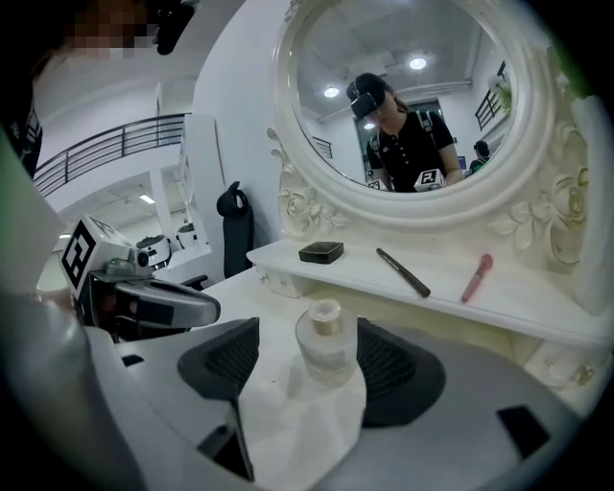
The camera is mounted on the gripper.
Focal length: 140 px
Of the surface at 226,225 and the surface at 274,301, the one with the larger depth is the surface at 226,225.
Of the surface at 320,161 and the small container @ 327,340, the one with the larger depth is the surface at 320,161.
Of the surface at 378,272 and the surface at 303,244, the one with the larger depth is the surface at 303,244.
